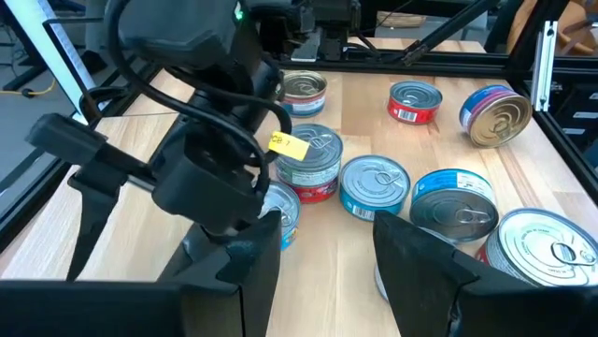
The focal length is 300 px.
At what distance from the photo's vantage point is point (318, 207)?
38.4cm

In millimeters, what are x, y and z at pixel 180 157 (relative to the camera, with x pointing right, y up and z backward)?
(-69, 8, -172)

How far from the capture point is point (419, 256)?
0.07 meters

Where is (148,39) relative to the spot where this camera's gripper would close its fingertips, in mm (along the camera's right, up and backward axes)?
(-88, 85, -42)

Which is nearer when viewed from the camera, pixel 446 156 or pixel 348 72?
pixel 446 156

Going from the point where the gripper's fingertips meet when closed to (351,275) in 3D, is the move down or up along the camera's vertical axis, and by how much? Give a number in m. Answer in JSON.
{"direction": "down", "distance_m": 0.092}

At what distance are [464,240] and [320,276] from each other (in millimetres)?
166

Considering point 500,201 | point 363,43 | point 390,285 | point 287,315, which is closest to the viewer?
point 390,285

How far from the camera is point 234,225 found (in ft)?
0.63

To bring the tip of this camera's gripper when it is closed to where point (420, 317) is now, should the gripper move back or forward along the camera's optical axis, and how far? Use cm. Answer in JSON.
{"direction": "back", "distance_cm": 3.7}

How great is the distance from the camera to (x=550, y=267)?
26.1 centimetres

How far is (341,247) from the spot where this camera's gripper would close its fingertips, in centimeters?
24.7

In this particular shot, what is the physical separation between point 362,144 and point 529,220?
9.24 inches

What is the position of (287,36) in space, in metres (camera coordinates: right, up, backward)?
(-0.011, 0.107, -0.240)

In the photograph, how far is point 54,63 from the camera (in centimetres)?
133.7

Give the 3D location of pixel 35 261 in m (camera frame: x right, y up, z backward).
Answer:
(-0.254, -0.087, -0.287)

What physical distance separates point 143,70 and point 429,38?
0.56 m

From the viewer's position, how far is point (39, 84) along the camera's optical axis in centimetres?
216.6

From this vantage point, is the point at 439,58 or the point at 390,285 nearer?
the point at 390,285

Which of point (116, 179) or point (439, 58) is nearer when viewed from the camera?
point (116, 179)

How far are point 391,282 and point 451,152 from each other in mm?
420

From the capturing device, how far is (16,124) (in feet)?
6.06

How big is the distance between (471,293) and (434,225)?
0.31 m

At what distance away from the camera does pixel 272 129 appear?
0.49 meters

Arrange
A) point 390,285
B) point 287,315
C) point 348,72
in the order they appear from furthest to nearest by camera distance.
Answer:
point 348,72
point 287,315
point 390,285

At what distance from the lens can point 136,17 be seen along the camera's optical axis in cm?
15.3

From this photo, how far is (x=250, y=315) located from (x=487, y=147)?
0.50 m
